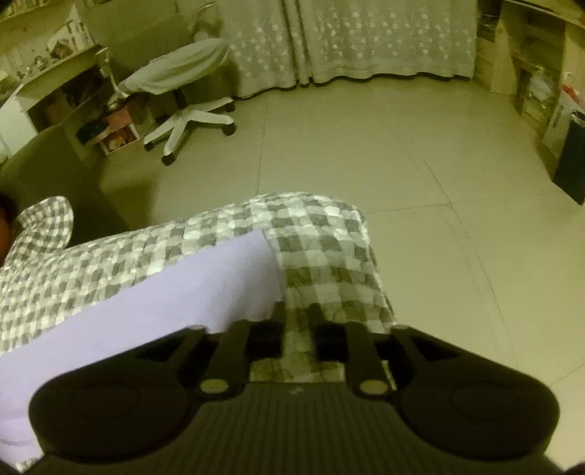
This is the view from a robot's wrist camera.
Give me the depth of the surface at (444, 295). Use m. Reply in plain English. The estimated depth of the surface at (444, 295) from the camera is 0.57 m.
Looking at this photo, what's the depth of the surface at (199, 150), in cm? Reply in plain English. The z-distance from the camera to the surface at (199, 150) is 116 cm.
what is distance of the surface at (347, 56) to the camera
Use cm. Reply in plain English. The surface at (347, 56) lies at roughly 127 cm from the camera.
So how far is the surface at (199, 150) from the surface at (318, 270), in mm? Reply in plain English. From the surface at (199, 150) to the surface at (318, 270) it is 1157 mm.
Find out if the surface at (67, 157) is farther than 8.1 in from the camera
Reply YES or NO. YES
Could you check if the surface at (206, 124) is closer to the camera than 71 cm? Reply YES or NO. NO
